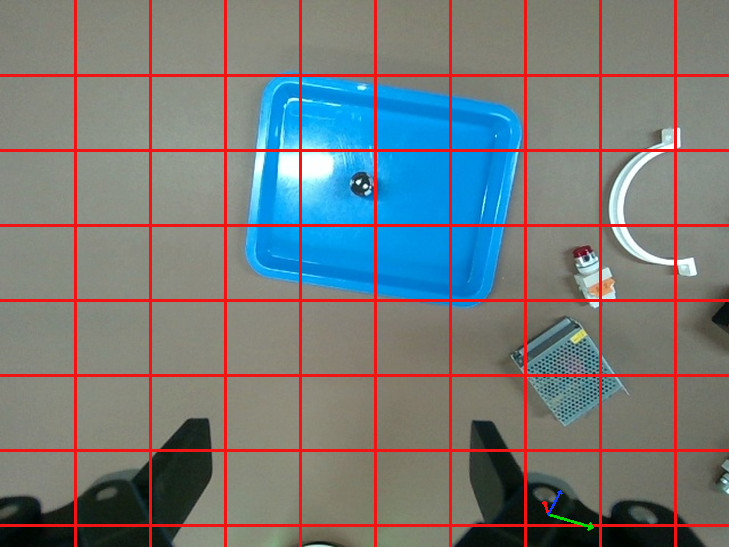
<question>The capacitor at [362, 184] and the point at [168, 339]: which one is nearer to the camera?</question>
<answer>The capacitor at [362, 184]</answer>
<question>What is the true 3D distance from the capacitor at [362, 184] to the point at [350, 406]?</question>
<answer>32.2 centimeters</answer>
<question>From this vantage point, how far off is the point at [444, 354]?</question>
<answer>63.5 centimeters</answer>
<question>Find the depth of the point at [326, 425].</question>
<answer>65.5 centimeters</answer>
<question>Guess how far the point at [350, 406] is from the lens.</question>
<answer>65.0 centimeters</answer>
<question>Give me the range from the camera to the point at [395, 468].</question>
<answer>66.5 centimeters</answer>
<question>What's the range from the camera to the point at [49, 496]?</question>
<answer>68.2 centimeters</answer>
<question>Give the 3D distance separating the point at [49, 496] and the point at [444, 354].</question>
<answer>64.9 centimeters</answer>
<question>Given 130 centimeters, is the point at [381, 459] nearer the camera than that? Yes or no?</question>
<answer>Yes</answer>
